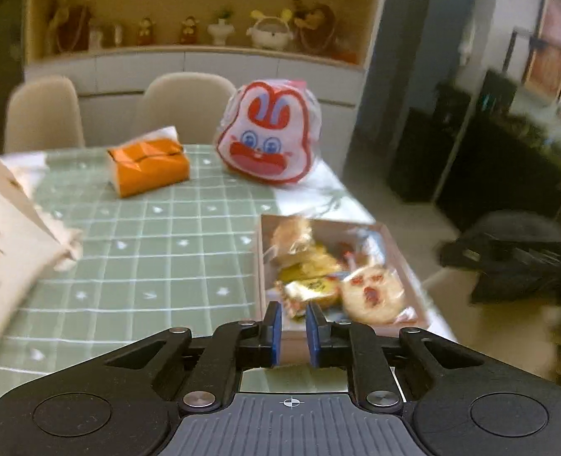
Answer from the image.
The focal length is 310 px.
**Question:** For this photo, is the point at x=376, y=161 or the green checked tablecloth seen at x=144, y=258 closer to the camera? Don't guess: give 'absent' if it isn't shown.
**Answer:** green checked tablecloth seen at x=144, y=258

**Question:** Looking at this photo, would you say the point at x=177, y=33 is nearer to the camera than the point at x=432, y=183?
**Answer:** Yes.

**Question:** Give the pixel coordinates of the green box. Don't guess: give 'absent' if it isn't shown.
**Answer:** absent

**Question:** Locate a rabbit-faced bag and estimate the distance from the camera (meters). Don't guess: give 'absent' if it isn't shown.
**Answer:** x=268, y=137, 0.601 meters

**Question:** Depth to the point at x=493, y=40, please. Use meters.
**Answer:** 1.556

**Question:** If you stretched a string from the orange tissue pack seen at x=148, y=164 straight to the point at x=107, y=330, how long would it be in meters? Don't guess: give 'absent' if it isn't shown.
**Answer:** 0.331

